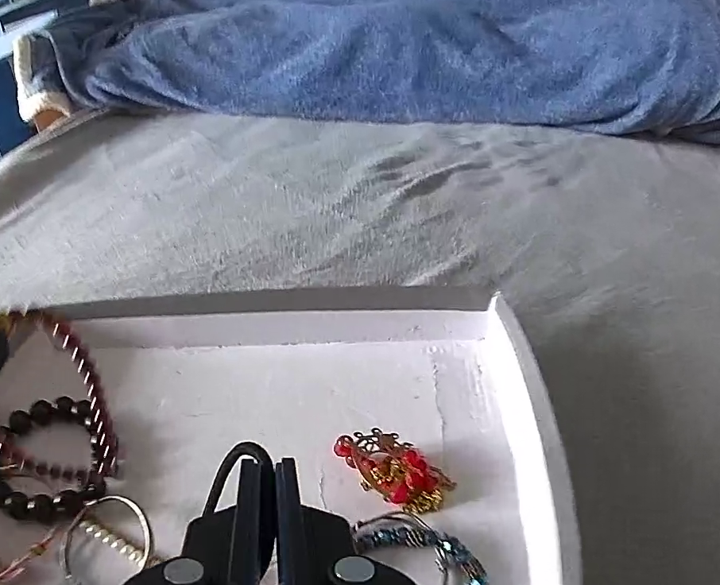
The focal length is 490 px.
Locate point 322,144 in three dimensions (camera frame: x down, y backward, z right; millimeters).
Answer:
(-186, -593, -42)

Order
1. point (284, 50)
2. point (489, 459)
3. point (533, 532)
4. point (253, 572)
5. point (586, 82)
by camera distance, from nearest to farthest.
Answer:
point (253, 572) → point (533, 532) → point (489, 459) → point (586, 82) → point (284, 50)

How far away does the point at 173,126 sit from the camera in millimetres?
716

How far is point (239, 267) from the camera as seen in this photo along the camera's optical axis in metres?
0.35

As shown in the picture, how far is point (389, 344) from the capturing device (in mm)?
274

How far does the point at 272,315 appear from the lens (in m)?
0.27

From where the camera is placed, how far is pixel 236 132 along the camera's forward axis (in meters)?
0.66

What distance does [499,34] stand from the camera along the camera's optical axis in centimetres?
68.0

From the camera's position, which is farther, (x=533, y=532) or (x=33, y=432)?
(x=33, y=432)

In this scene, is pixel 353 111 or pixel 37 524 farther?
pixel 353 111

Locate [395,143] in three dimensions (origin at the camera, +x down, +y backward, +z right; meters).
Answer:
(-0.182, -0.583, 0.048)

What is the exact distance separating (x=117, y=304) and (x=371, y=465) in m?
0.18

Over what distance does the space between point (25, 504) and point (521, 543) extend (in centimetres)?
22.6

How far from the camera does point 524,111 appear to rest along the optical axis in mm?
670

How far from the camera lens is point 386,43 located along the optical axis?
0.69m

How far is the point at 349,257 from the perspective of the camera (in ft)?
1.17

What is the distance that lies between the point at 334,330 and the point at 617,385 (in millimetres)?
167

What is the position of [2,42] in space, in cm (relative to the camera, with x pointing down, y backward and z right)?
(-76.8, -98.3, -94.5)

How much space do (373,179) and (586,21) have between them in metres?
0.51

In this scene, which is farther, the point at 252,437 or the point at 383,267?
the point at 383,267

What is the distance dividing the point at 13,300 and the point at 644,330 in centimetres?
48.6

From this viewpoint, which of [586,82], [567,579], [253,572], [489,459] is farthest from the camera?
[586,82]
